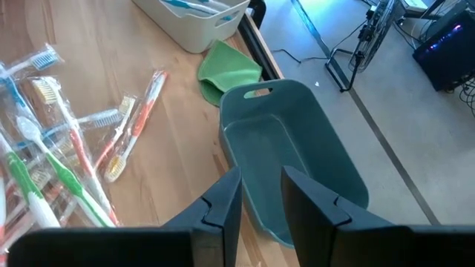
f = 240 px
Q1. Is the teal bin at (x=277, y=133) over to the left of my hand? Return JSON.
A1. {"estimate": false}

Q2. Imagine someone sliding the teal bin at (x=277, y=133) over to the green-handled toothbrush at (x=28, y=129). Right or left, in the image? Return JSON.
A2. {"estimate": "left"}

Q3. For the teal bin at (x=277, y=133) to reach the green-handled toothbrush at (x=28, y=129), which depth direction relative to the camera is needed: farther or closer? Return JSON.
A3. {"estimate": "closer"}

